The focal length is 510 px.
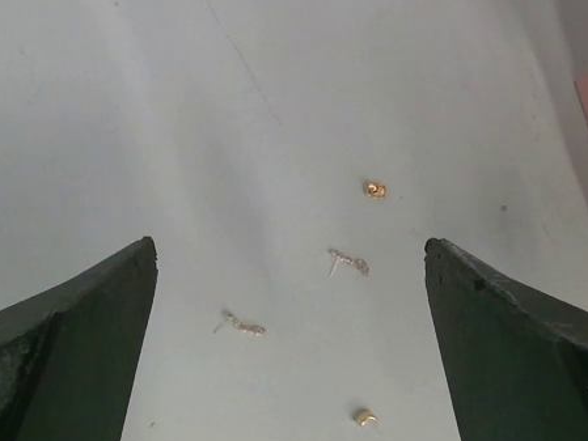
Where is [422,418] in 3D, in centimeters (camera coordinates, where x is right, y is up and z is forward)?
(8.0, -12.3, 32.5)

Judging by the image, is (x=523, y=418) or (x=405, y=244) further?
(x=405, y=244)

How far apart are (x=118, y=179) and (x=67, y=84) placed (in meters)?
0.060

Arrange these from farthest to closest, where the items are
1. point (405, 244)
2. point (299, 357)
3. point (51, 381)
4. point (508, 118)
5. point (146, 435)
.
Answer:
point (508, 118)
point (405, 244)
point (299, 357)
point (146, 435)
point (51, 381)

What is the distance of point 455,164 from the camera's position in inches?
13.35

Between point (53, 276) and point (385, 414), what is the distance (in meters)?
0.209

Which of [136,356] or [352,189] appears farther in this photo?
[352,189]

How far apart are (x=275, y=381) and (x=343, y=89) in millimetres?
182

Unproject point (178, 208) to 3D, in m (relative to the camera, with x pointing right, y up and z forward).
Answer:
(-0.065, 0.007, 0.290)

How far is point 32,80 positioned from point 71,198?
0.222 feet

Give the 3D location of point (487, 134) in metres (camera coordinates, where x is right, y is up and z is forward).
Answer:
(0.133, 0.059, 0.347)

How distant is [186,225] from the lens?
291 mm

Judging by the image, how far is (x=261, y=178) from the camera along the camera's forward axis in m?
0.304

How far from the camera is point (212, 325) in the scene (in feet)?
0.960

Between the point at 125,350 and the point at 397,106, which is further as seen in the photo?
the point at 397,106

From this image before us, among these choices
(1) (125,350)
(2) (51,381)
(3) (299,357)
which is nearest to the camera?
(2) (51,381)

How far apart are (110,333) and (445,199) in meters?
0.265

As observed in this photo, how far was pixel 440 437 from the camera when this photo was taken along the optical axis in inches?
12.90

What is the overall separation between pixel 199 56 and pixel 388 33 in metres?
0.126

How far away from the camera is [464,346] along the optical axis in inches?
4.62

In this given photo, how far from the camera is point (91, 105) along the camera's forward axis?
0.279 m

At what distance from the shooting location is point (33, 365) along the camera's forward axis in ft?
0.268

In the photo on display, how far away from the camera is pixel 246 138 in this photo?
302mm
